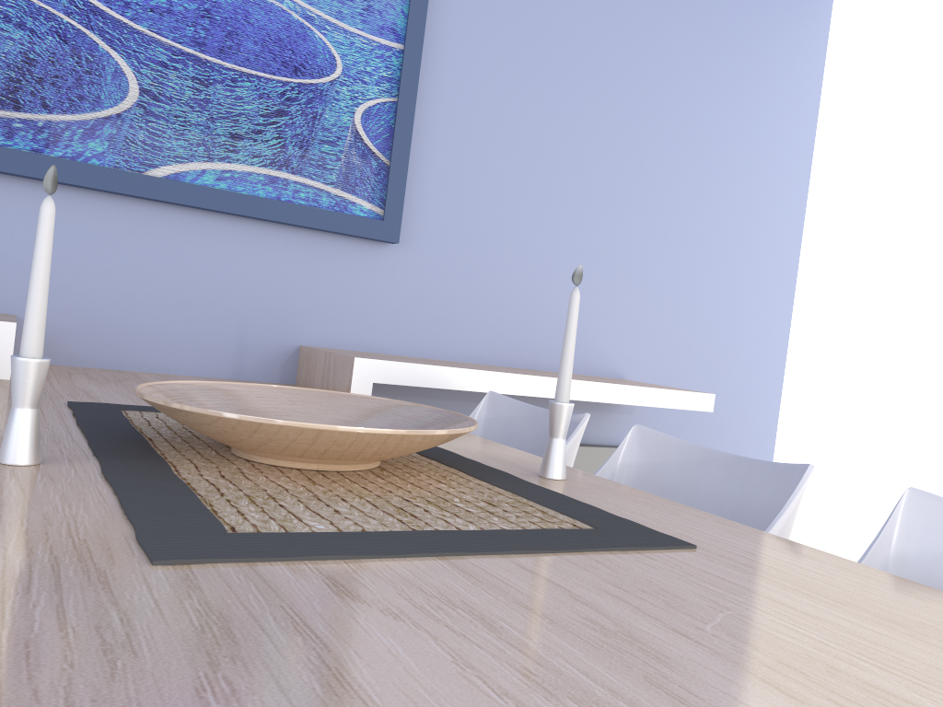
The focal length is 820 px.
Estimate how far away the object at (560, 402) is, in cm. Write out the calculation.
Edges: (577, 267), (555, 479)
Physical size ≈ 34.5 cm
Size in pixels = √((577 - 555)² + (479 - 267)²) = 213 px
Distance = focal length × physical size / size in pixels = 820 × 34.5 / 213 = 132.8 cm
